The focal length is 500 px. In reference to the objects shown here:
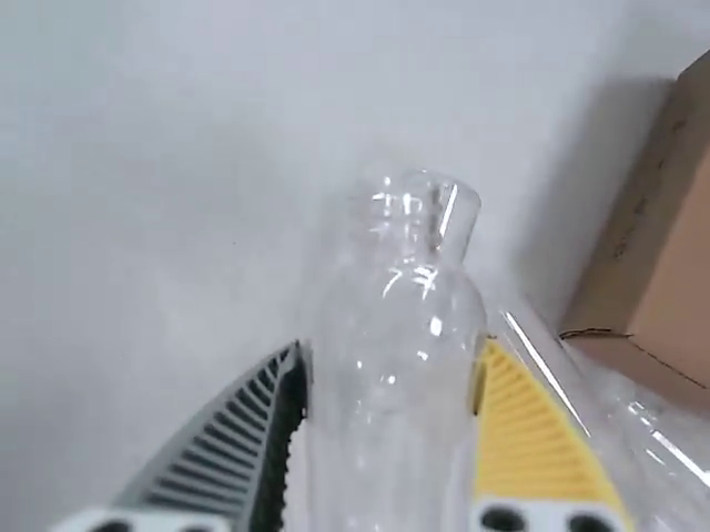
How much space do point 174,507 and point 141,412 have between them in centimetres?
14.7

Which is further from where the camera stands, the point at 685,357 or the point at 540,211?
the point at 540,211

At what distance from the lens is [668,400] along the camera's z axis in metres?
0.226

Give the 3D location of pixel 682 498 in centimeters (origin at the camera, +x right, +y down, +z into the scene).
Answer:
(14.8, 10.4, 22.5)

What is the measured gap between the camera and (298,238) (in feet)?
0.743

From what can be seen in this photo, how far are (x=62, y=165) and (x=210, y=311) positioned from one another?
92 millimetres

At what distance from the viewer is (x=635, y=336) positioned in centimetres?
17.2

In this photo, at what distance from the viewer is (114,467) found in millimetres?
206

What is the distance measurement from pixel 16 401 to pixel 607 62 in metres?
0.315

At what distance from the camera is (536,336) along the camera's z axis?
9.04 inches

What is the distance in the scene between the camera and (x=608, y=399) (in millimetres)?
228

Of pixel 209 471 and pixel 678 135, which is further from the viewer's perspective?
pixel 678 135

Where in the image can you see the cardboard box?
(666, 244)

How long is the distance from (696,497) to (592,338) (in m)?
0.102

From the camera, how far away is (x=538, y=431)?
0.096 metres

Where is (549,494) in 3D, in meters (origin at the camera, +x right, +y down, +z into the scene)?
(0.031, 0.036, 0.081)

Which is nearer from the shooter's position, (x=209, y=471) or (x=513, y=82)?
(x=209, y=471)

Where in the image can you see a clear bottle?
(397,299)

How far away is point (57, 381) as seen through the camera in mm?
209
